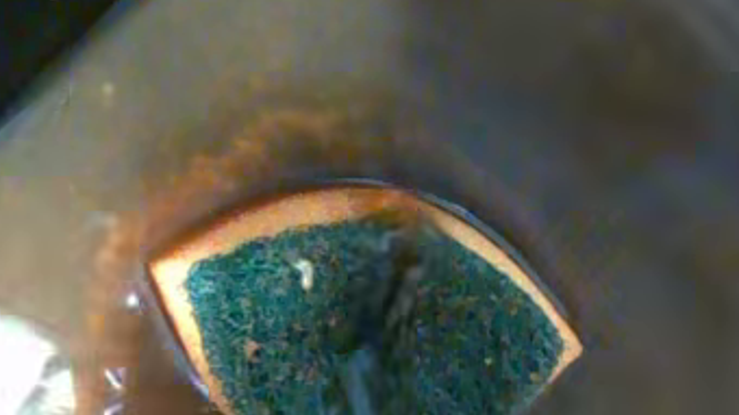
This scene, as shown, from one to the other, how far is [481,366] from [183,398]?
4.3cm

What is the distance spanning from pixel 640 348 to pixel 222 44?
0.245ft

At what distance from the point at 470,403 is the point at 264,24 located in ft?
0.186

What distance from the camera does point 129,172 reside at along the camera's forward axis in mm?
95

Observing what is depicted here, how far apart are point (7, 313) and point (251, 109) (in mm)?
42

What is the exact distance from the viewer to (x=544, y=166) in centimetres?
10.3

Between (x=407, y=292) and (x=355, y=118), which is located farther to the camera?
(x=355, y=118)

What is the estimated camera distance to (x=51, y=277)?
0.093 metres

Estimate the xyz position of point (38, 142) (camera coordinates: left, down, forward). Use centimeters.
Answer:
(4.5, -0.9, 9.3)

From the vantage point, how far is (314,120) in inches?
3.87

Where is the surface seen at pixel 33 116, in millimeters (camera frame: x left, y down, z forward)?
(45, -12, 93)

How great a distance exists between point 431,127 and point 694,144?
40mm

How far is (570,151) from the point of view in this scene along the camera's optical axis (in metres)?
0.103

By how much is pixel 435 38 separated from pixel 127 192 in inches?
1.89

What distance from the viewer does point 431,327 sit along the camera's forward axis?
0.076 meters

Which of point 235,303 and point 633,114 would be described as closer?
point 235,303

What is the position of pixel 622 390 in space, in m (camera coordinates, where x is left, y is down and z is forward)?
(-0.037, 0.027, 0.105)

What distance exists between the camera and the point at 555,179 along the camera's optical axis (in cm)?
10.3

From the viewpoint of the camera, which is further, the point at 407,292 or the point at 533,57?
the point at 533,57

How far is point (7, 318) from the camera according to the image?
0.304 ft

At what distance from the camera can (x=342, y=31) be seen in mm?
98
